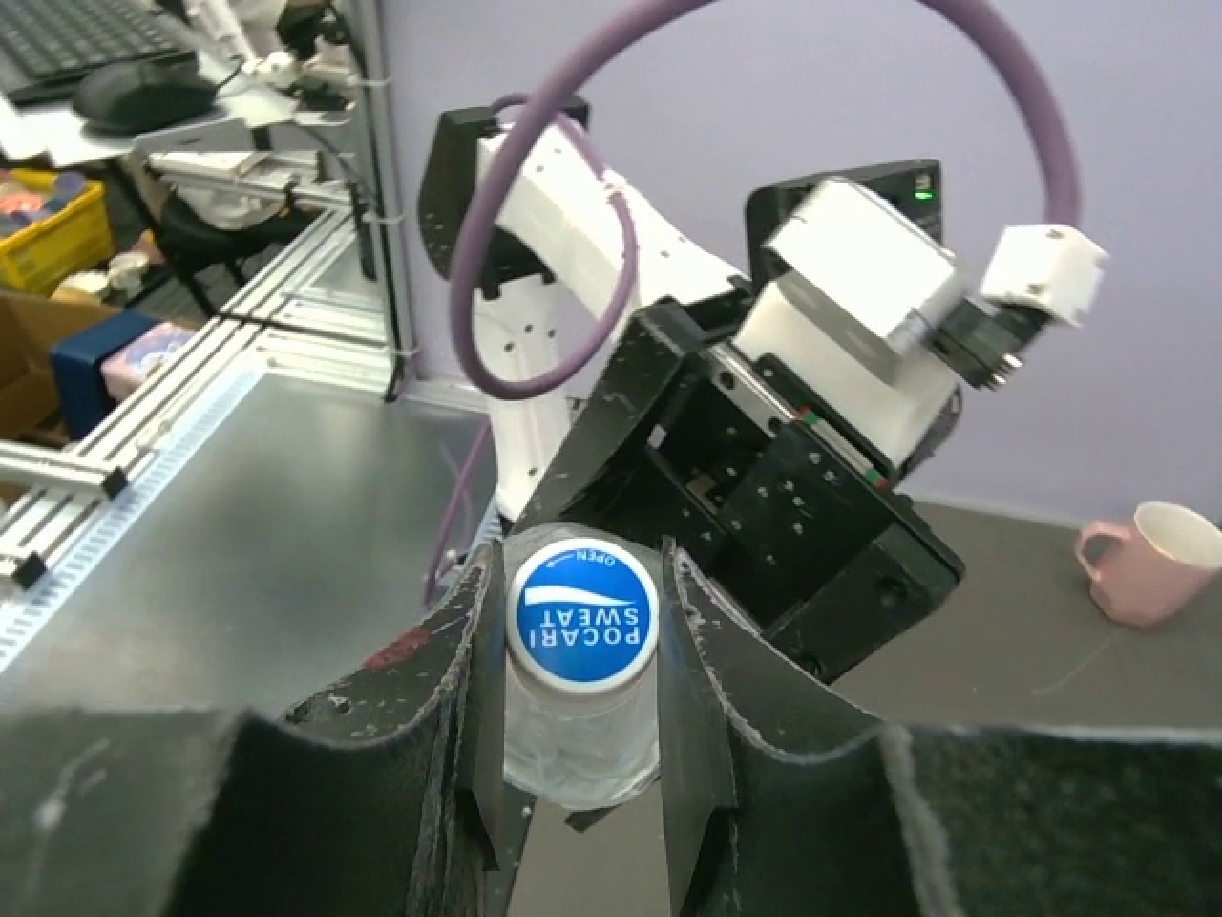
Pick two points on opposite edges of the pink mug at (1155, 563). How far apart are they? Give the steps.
Real size ≈ 10.6 cm
Edges: (1136, 512), (1174, 612)
Size in pixels = √((1174 - 1136)² + (612 - 512)²) = 107 px
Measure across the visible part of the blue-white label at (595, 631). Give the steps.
Real size ≈ 2.3 cm
Edges: (547, 562), (623, 670)
Size in pixels = √((623 - 547)² + (670 - 562)²) = 132 px
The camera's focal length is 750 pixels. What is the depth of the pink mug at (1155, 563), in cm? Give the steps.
Distance = focal length × real size / size in pixels = 750 × 10.6 / 107 = 74.3 cm
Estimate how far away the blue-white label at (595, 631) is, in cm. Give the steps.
Distance = focal length × real size / size in pixels = 750 × 2.3 / 132 = 13.1 cm
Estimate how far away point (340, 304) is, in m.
1.064
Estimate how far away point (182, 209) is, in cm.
155.8
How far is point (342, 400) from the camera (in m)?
0.919
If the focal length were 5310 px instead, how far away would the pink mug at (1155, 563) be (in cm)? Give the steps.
Distance = focal length × real size / size in pixels = 5310 × 10.6 / 107 = 526.0 cm
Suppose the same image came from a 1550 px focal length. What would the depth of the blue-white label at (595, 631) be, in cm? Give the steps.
Distance = focal length × real size / size in pixels = 1550 × 2.3 / 132 = 27.0 cm
